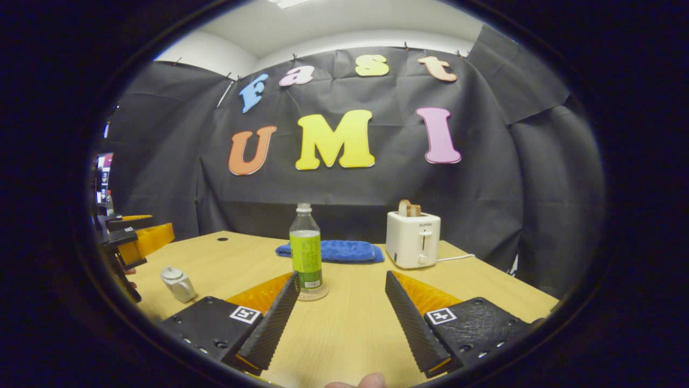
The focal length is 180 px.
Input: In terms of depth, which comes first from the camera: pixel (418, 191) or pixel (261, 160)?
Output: Pixel (418, 191).
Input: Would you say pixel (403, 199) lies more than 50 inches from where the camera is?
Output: No
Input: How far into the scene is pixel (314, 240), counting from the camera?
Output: It's roughly 12.0 inches from the lens.
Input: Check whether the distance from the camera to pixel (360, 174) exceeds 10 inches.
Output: Yes
